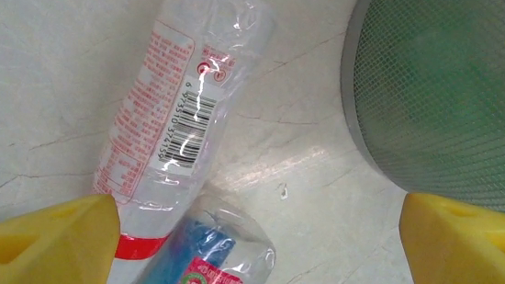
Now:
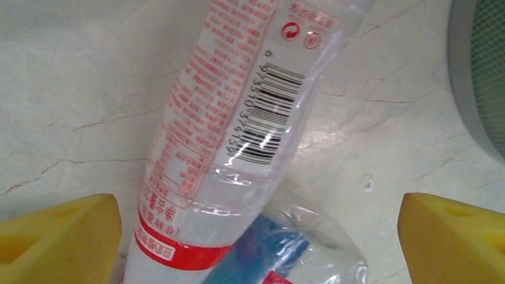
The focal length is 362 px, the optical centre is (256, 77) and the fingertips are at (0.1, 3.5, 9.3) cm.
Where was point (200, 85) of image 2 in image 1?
[138, 108]
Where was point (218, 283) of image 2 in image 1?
[154, 273]
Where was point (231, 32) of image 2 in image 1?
[162, 69]
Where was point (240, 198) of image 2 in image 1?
[169, 195]
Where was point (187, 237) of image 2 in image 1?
[129, 229]
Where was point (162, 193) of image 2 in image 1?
[107, 193]
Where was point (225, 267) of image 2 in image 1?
[160, 258]
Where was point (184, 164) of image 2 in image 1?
[125, 168]
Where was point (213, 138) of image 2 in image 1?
[147, 147]
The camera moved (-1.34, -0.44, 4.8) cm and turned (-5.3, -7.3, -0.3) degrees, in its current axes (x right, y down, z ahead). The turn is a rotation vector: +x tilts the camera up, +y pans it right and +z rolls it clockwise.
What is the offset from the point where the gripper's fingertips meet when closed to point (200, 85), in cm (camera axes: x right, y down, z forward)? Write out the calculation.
Same point in image 1: (138, 108)
Lens distortion: small, but the shift is too small to rely on once the turn is undone
Depth ~ 11.9 cm
Right of the camera = (x - centre x) * depth / focal length = (200 - 256) * 11.9 / 362 = -1.8 cm
Down from the camera = (y - centre y) * depth / focal length = (85 - 77) * 11.9 / 362 = 0.3 cm
From the fingertips = (right, down, depth) - fingertips = (-1.8, 0.3, 11.9) - (0.1, 3.5, 9.3) = (-1.9, -3.2, 2.6) cm
Between the fingers? no
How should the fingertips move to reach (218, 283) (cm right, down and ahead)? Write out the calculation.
Same point in image 1: (154, 273)
Lens distortion: small
Corrected for the turn = (154, 273) rotated by (5.3, 7.3, 0.3) degrees = (205, 227)
Shift in y = 227 - 283 = -56 px
Pixels from centre = 227 - 77 = 150 px
Depth = (focal length * move down - pixels from centre * move ahead) / shift = (362 * (-0.44) - 150 * 4.8) / (-56) = (-159.28 - 720) / (-56) = -879.28 / (-56) = 15.7 cm
Right of the camera = (x - centre x) * depth / focal length = (218 - 256) * 15.7 / 362 = -1.6 cm
Down from the camera = (y - centre y) * depth / focal length = (283 - 77) * 15.7 / 362 = 8.9 cm
From the fingertips = (right, down, depth) - fingertips = (-1.6, 8.9, 15.7) - (0.1, 3.5, 9.3) = (-1.7, 5.4, 6.4) cm
Between the fingers? no
